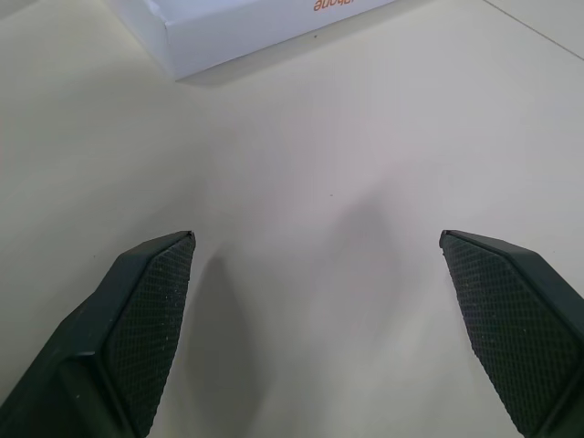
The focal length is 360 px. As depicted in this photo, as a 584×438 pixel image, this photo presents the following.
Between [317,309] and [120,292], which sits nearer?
[120,292]

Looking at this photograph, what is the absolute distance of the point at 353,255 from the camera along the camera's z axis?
12.1cm

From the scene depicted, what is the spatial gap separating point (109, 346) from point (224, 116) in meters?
0.108

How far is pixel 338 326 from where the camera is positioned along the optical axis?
0.109 metres

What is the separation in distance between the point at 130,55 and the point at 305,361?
0.467 feet

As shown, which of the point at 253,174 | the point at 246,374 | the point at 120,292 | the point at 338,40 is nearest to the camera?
the point at 120,292

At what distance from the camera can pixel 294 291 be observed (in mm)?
112

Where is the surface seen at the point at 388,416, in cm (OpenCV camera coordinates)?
(2.8, 5.5, 9.8)

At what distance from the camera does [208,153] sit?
0.133 meters

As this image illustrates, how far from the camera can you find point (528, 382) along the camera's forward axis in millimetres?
65

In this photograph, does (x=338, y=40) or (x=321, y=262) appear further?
(x=338, y=40)

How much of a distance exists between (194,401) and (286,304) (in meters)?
0.036

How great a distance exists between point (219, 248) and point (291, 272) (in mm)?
24

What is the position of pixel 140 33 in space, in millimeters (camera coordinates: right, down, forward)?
(-63, -79, 153)

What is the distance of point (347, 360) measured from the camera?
0.341 feet

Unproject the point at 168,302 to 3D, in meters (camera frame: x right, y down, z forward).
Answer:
(-0.026, 0.018, 0.079)

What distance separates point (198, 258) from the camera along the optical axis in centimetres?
11.2

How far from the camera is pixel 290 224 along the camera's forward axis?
0.403 feet

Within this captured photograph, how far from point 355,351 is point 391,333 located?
13 mm

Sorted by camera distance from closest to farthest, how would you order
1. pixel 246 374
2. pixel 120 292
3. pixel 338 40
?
pixel 120 292
pixel 246 374
pixel 338 40

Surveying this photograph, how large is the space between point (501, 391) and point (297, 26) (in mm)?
168

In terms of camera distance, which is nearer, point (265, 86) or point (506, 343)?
point (506, 343)

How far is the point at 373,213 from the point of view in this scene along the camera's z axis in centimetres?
13.0
